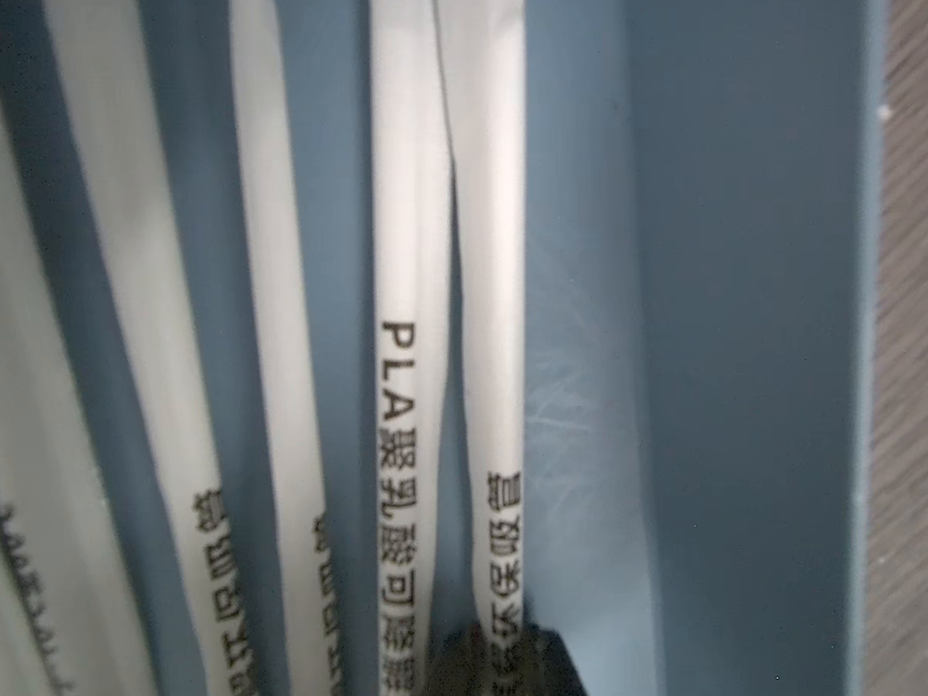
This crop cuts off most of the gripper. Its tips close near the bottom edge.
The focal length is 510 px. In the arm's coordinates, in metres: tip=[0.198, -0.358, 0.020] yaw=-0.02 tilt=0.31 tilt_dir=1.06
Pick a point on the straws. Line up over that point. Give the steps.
Straws: at (488, 329)
Where the gripper would land: (489, 668)
Offset right in the picture ≈ 0.000 m
Offset up in the picture ≈ 0.059 m
Picture right, in the arm's axes = (cos(yaw), sin(yaw)) = (cos(-0.02), sin(-0.02)) = (1.000, -0.020)
Picture up, in the arm's axes = (-sin(yaw), cos(yaw)) = (0.020, 1.000)
Move = offset right * picture right + offset up * picture up = 0.000 * (1.000, -0.020) + 0.059 * (0.020, 1.000) = (0.001, 0.059) m
New position = tip + move = (0.198, -0.358) + (0.001, 0.059) = (0.199, -0.299) m
Length of the move = sqrt(0.001^2 + 0.059^2) = 0.059 m
Already lined up (within 0.02 m)? 0.059 >= 0.02, so no
